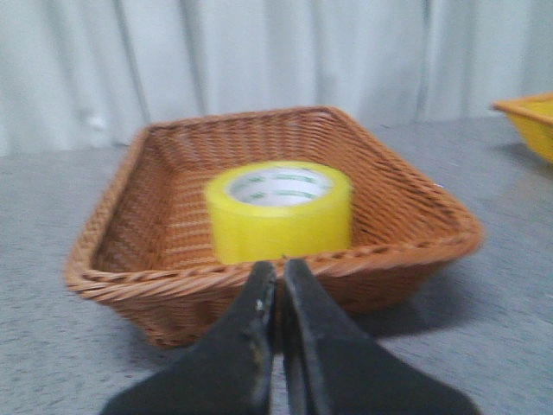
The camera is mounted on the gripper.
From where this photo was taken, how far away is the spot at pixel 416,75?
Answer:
About 655 mm
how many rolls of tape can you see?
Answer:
one
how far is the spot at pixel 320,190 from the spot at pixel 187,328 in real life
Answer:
About 149 mm
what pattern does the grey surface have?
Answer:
It has a fine speckled pattern.
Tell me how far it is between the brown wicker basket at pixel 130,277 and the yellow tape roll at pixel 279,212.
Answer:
About 106 mm
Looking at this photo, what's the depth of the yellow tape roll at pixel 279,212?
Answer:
About 285 mm
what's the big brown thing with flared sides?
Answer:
a basket
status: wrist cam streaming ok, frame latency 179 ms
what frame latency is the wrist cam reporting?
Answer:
The wrist cam is reporting a frame latency of 179 ms.
